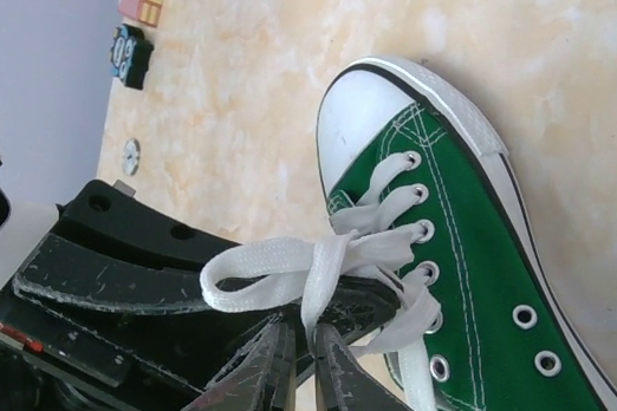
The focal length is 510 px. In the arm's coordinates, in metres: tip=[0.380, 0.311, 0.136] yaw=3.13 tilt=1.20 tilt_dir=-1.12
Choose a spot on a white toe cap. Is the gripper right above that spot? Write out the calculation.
White toe cap: at (358, 118)
Going straight down, the gripper lands at: (383, 331)
Offset right in the picture ≈ -0.042 m
Offset up in the picture ≈ 0.098 m
Picture right, in the arm's axes = (cos(yaw), sin(yaw)) = (cos(3.13), sin(3.13)) = (-1.000, 0.012)
Picture up, in the arm's axes = (-sin(yaw), cos(yaw)) = (-0.012, -1.000)
Move = offset right × picture right + offset up × picture up = -0.042 × (-1.000, 0.012) + 0.098 × (-0.012, -1.000) = (0.041, -0.099) m
Goal = tip + move = (0.380, 0.311) + (0.041, -0.099) = (0.421, 0.212) m
Distance to move = √(0.041² + (-0.099)²) = 0.107 m
Lined up (within 0.02 m)? 0.107 ≥ 0.02, so no
